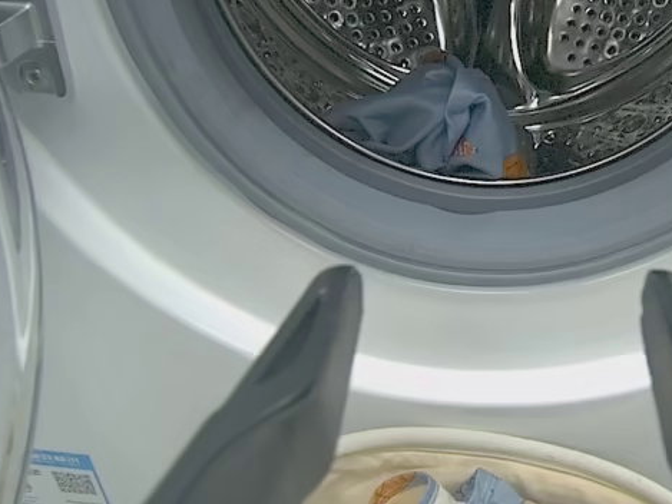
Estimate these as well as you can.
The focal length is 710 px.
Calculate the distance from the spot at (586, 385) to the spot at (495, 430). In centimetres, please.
around 6.2 cm
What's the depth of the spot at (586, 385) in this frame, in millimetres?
around 399 mm
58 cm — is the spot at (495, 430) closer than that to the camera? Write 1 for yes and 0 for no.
1
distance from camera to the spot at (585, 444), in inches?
around 16.5 in
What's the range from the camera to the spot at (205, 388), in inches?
around 17.3 in
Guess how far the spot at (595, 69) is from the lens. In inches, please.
around 25.4 in
